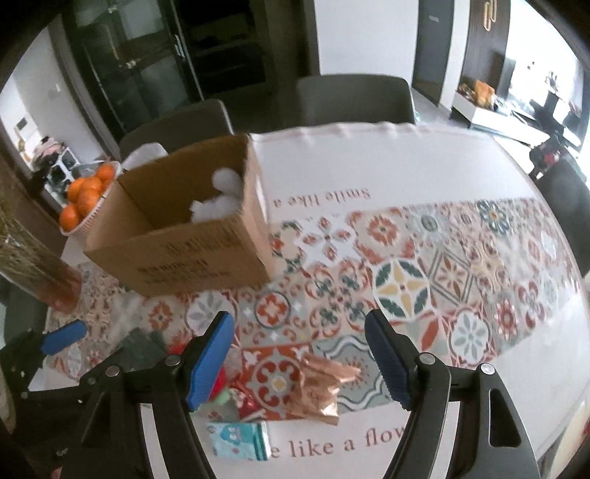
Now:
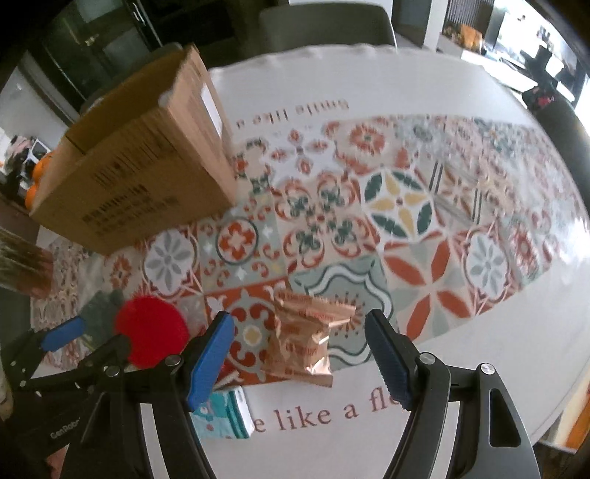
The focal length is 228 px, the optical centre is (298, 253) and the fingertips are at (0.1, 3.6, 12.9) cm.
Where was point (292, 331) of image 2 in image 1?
[313, 383]
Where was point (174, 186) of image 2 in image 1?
[230, 265]
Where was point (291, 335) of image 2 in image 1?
[311, 386]
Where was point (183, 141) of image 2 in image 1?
[248, 239]
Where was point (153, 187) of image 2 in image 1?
[213, 263]
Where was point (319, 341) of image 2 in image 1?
[332, 391]
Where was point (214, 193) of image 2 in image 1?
[258, 272]
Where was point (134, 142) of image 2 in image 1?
[208, 232]
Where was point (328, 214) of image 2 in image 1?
[345, 296]
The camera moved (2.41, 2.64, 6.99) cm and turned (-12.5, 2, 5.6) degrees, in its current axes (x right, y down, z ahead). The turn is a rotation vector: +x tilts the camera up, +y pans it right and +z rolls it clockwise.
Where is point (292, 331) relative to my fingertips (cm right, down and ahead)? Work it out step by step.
In image 1: (313, 383)
Lens distortion: too large to triangulate
Depth: about 17.6 cm
Right of the camera: about -0.4 cm
Down from the camera: about 6.2 cm
From the fingertips = (right, down, depth) - fingertips = (-0.4, 6.2, 17.6) - (0.1, 3.6, 12.9) = (-0.5, 2.6, 4.7) cm
Would closing now pinch that exact spot? no
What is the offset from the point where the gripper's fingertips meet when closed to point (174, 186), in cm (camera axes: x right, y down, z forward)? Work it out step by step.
In image 1: (230, 265)
Lens distortion: too large to triangulate
Depth: about 17.6 cm
Right of the camera: about -11.1 cm
Down from the camera: about -6.0 cm
From the fingertips = (right, down, depth) - fingertips = (-11.1, -6.0, 17.6) - (0.1, 3.6, 12.9) = (-11.2, -9.6, 4.7) cm
Would closing now pinch that exact spot? no
